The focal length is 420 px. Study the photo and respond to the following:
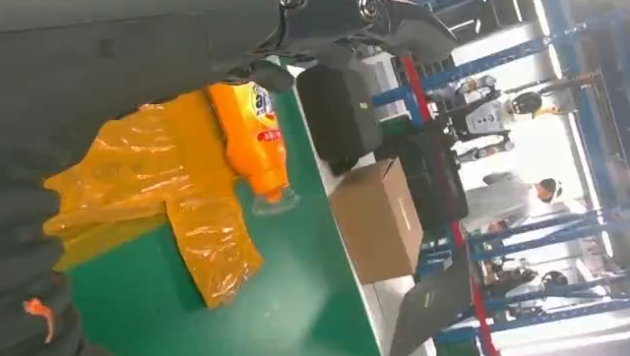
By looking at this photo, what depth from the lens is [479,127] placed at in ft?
8.083

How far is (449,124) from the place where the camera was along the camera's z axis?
8.407 ft

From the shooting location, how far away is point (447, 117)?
2533 mm

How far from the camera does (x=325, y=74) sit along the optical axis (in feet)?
2.801

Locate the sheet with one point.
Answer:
[160,186]
